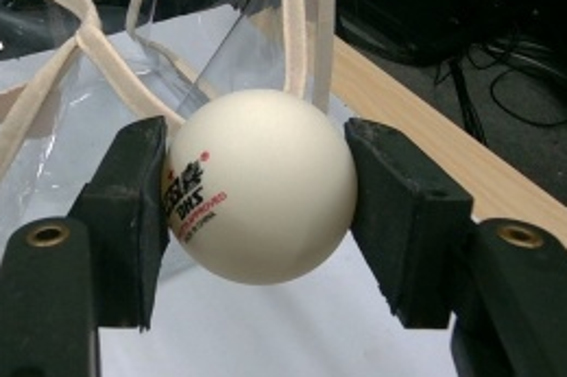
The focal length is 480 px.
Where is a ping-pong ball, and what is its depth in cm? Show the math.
Position in the image: (258, 184)
Edge pixels: (259, 90), (259, 284)
Apparent size = 284 − 90 = 194 px
Actual size ≈ 3.7 cm
Distance = focal length × actual size ÷ apparent size = 480 × 3.7 ÷ 194 = 9.2 cm
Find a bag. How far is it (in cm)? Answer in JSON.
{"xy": [66, 1], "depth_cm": 20.8}
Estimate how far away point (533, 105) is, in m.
1.464
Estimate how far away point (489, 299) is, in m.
0.061
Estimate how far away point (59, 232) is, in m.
0.070
